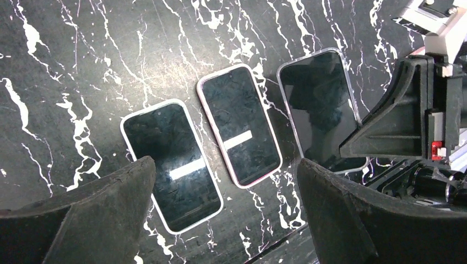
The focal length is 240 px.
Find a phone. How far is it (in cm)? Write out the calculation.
Position in the image: (158, 128)
Edge pixels: (148, 107), (197, 224)
Size in pixels = √((197 - 148)² + (224 - 107)²) = 127 px
Real size ≈ 15.1 cm
Distance from the camera = focal length × real size / size in pixels = 240 × 15.1 / 127 = 28.5 cm
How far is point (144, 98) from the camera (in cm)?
27.0
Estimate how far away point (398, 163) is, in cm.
43.9
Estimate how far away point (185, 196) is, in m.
0.282
